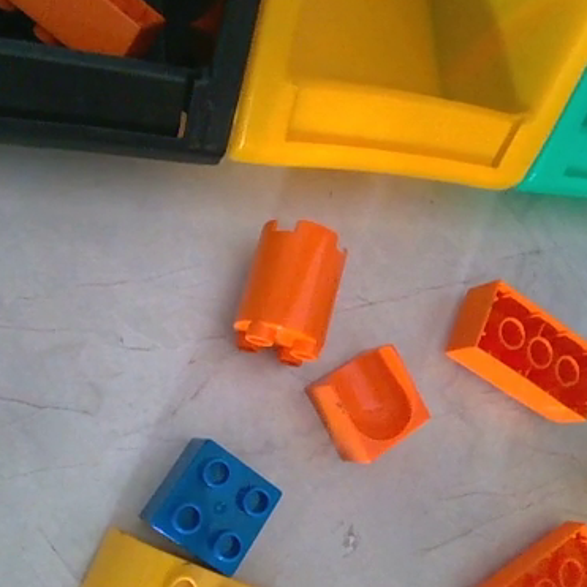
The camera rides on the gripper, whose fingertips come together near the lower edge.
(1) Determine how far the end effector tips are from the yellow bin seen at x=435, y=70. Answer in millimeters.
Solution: 246
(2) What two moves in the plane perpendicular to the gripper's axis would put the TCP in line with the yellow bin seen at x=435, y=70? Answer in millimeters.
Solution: 68 to the right; 61 up
